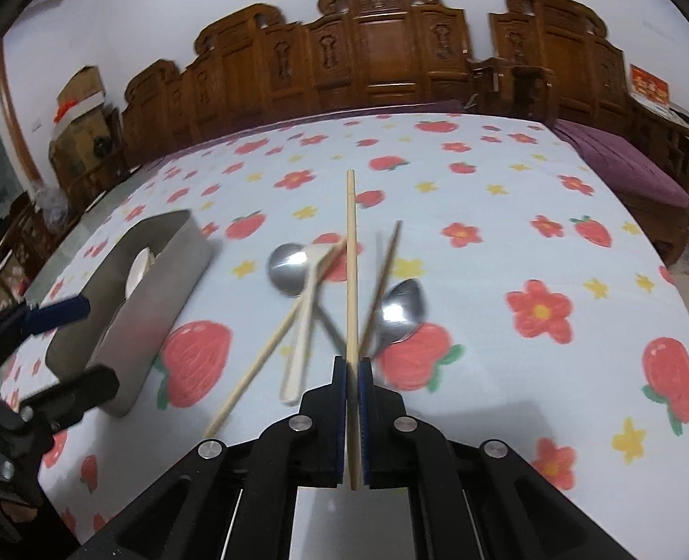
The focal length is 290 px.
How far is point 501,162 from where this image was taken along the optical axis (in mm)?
333

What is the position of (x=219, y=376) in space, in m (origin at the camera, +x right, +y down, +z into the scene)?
(-0.089, 0.068, 0.185)

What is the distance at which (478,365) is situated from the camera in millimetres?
157

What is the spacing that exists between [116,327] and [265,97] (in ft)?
4.48

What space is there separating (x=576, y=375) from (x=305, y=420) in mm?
169

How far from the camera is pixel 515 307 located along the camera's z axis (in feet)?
0.59

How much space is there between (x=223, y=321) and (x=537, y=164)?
0.44 meters

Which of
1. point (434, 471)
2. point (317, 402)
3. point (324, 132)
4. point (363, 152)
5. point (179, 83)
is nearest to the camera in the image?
point (434, 471)

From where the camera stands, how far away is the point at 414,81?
0.97 meters

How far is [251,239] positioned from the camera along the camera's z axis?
297 millimetres

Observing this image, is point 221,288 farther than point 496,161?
No

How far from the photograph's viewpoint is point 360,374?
4.23 inches

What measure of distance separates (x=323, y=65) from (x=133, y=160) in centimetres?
147.9

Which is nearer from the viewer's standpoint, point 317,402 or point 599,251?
point 317,402

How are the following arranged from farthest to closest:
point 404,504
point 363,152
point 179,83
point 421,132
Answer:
point 179,83
point 421,132
point 363,152
point 404,504

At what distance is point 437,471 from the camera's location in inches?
2.25

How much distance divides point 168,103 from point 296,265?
1.78 metres

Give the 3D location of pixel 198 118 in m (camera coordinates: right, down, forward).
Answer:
(-0.814, -0.906, 1.281)

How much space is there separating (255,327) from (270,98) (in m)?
1.34

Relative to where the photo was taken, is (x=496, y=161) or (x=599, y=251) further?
(x=496, y=161)

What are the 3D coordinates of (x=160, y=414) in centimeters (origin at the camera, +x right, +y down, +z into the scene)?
(-13.9, 9.8, 16.7)

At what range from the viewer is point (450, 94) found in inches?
37.89

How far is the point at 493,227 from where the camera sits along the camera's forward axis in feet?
0.79
